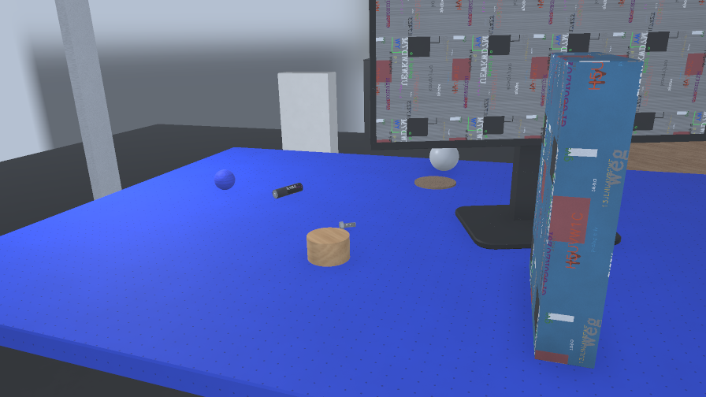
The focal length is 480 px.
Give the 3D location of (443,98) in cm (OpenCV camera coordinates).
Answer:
(13.3, -14.7, 71.4)

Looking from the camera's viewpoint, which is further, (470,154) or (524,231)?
(470,154)

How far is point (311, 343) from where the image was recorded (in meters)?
0.497

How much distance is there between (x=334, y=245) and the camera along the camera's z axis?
2.154 feet

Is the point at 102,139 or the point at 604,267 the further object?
the point at 102,139

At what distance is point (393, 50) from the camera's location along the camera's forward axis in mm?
690

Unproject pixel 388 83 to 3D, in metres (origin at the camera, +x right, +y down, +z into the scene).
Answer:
(0.052, -0.167, 0.705)

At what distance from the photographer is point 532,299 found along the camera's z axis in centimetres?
55.2

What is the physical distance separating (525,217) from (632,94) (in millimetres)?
435

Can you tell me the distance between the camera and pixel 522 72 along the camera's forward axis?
70.6 centimetres

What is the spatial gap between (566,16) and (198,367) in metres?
0.652

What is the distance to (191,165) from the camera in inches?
48.45

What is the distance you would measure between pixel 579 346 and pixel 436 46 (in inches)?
17.26

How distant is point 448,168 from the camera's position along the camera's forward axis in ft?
3.636

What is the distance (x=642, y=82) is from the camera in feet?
2.351

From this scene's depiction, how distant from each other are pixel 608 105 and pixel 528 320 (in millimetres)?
255

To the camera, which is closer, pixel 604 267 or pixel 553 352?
pixel 604 267

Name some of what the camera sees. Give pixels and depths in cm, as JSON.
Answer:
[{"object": "battery", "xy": [287, 190], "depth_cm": 96.3}, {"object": "box", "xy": [579, 199], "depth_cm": 40.8}, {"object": "coaster", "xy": [435, 183], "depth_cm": 102.0}, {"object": "ball", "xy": [224, 179], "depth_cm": 99.4}]
